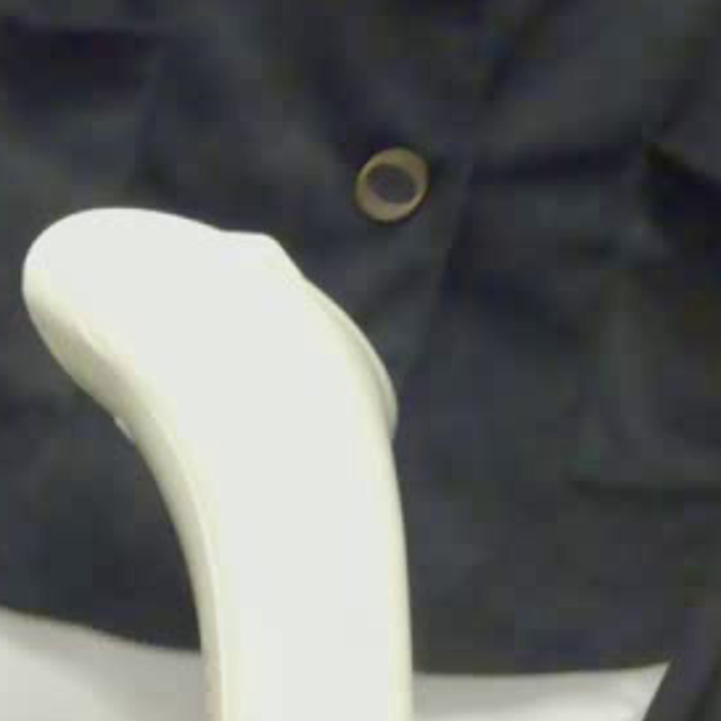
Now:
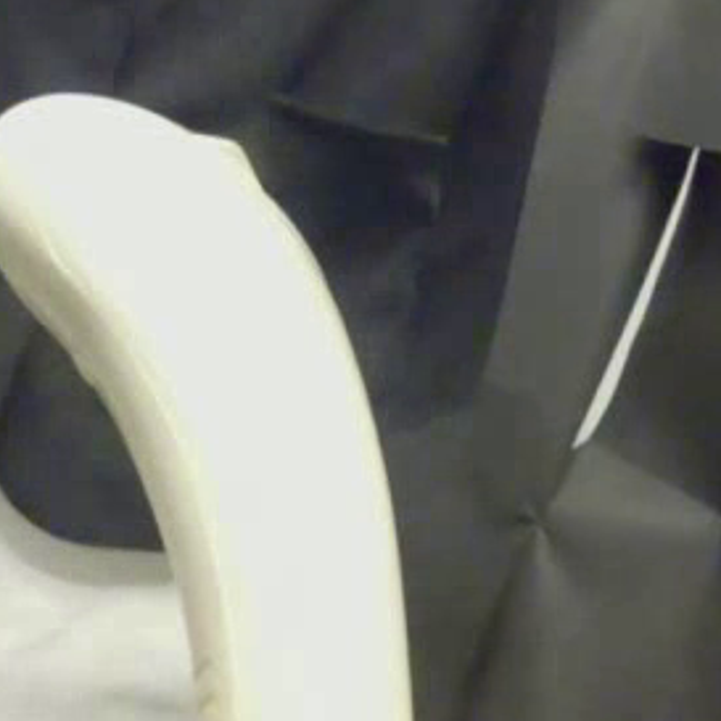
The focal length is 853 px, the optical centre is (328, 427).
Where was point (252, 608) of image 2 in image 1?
moved
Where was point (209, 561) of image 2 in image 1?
moved
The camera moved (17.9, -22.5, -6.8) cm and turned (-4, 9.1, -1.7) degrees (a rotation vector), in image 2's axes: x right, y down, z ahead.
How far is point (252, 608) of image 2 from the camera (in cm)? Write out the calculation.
In image 1: it moved, so can't triangulate
Estimated depth ≈ 11.4 cm
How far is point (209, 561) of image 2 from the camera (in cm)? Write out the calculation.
In image 1: it moved, so can't triangulate
Estimated depth ≈ 11.7 cm
